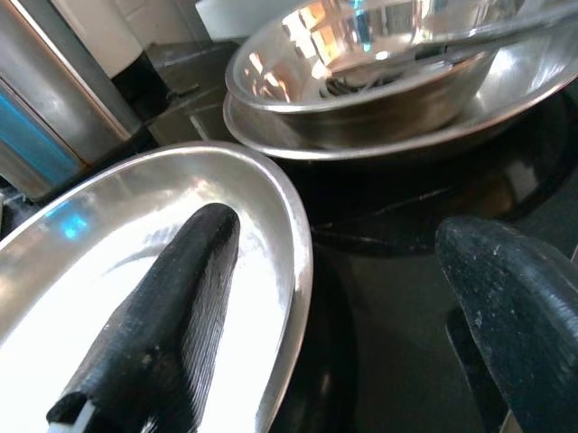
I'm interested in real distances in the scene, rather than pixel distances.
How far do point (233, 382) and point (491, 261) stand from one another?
0.299 ft

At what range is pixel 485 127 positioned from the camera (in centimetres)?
12.4

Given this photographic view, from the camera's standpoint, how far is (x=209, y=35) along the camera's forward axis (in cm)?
57.9

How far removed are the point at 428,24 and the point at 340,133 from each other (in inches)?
4.14

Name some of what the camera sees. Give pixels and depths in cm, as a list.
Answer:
- bowls (378, 63): 20.2 cm
- pan (89, 243): 20.2 cm

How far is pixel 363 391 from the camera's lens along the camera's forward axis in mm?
109

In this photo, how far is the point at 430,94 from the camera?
0.134 m

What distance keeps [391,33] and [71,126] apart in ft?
0.762

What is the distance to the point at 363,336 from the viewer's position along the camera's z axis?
0.121m

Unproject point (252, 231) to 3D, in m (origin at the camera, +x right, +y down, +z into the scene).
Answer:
(-0.017, 0.009, 0.162)

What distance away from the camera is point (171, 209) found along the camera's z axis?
0.193m

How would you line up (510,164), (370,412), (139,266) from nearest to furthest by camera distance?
(370,412)
(510,164)
(139,266)

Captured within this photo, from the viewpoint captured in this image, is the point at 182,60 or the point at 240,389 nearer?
the point at 240,389

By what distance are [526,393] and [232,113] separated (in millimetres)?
173

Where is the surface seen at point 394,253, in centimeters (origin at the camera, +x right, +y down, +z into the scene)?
(4.1, 1.6, 14.2)

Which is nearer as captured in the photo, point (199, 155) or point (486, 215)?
point (486, 215)

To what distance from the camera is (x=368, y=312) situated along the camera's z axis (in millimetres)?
127

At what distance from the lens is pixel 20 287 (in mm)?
191
